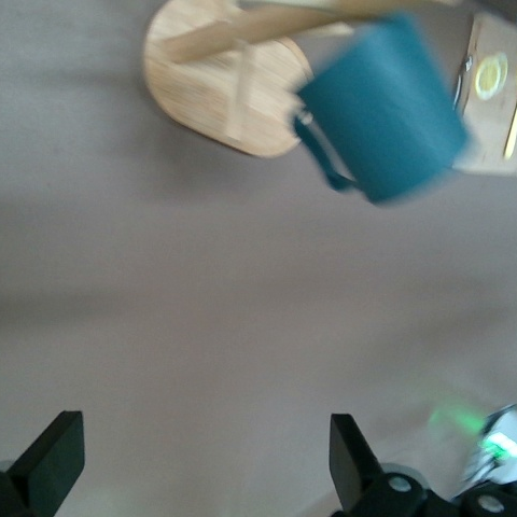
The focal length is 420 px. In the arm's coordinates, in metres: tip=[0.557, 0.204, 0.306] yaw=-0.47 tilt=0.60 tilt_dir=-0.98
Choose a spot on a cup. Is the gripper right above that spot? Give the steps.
Cup: at (378, 115)
Spot straight below the gripper: (64, 234)
Error right in the image: about 0.143 m
Error up in the image: about 0.109 m
Image right, in the arm's axes = (cos(yaw), sin(yaw)) = (cos(-0.47), sin(-0.47)) = (0.892, -0.453)
Image up, in the arm's axes = (-sin(yaw), cos(yaw)) = (0.453, 0.892)
Move = error right * image right + error up * image up = 0.143 * (0.892, -0.453) + 0.109 * (0.453, 0.892) = (0.177, 0.032) m
Target = tip + move = (0.557, 0.204) + (0.177, 0.032) = (0.734, 0.236) m
Distance to move = sqrt(0.177^2 + 0.032^2) = 0.180 m
Lined up (within 0.02 m)? 0.180 >= 0.02, so no
